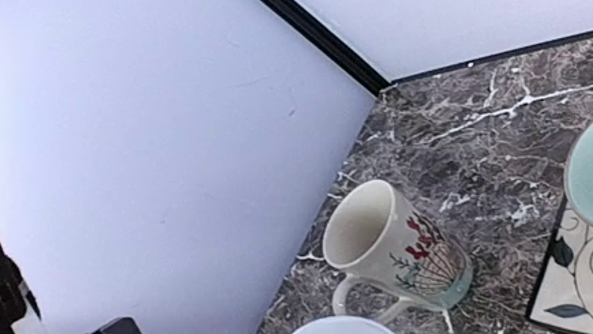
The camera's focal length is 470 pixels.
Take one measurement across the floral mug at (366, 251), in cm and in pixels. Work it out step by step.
True size ≈ 13.1 cm
Edges: (331, 218), (425, 307)
Size in pixels = √((425 − 331)² + (307 − 218)²) = 129 px
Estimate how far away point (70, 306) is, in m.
0.592
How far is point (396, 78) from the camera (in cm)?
89.1
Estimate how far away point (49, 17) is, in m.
0.608
